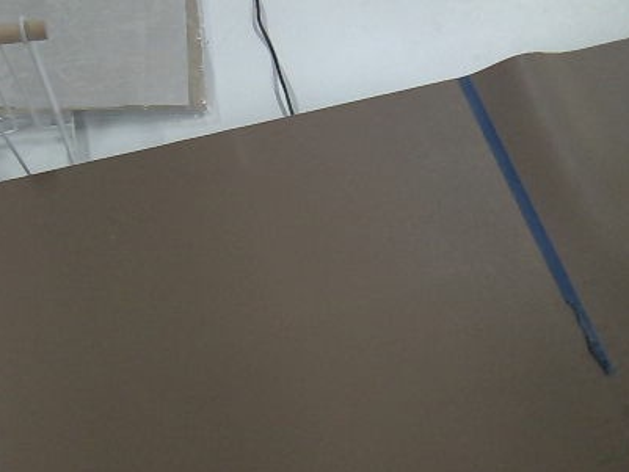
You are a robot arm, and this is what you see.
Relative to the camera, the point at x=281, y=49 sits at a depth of 74.1 centimeters.
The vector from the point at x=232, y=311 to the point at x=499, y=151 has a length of 24.3 centimeters.
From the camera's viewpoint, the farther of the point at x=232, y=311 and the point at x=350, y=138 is the point at x=350, y=138.
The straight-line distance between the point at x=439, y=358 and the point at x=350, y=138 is 18.4 centimeters.
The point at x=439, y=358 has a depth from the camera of 49.4 centimeters.
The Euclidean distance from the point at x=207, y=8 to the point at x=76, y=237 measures 34.4 centimeters.
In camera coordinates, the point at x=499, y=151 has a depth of 57.7 centimeters.
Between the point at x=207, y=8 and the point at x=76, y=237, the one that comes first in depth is the point at x=76, y=237.
